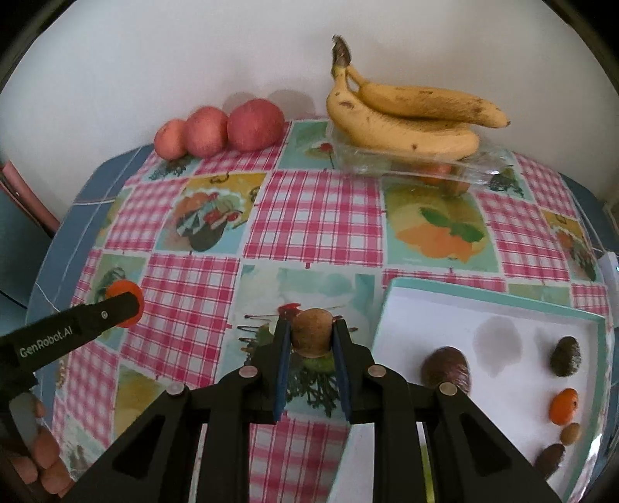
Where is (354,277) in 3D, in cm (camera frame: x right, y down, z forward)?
(3.7, 0.9, 18.7)

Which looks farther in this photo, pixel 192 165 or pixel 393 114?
pixel 192 165

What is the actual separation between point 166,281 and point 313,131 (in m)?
0.270

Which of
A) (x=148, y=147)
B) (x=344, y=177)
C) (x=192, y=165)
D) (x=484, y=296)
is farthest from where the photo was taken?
(x=148, y=147)

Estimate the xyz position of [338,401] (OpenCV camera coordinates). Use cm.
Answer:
(2.2, 9.6, 14.9)

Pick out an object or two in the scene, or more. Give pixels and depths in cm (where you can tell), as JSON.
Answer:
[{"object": "clear plastic box", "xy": [476, 168]}, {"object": "dark avocado", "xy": [445, 368], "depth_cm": 12.1}, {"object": "brown kiwi", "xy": [311, 333], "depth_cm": 10.7}, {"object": "white tray", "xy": [445, 310], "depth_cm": 16.2}, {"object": "mandarin", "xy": [565, 405]}]

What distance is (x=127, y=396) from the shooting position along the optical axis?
0.158m

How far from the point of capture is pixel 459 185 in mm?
200

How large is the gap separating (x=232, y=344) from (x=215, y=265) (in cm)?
7.6

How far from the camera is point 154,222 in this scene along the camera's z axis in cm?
25.0

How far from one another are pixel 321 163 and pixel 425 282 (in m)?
0.186

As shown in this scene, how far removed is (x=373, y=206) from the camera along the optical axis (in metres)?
0.218

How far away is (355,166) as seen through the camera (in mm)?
208

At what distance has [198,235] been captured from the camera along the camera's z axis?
9.01 inches

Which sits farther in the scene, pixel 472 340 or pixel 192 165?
pixel 192 165

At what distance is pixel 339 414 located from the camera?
0.473ft

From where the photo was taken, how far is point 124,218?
0.269 meters

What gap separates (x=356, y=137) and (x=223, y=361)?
0.723 feet
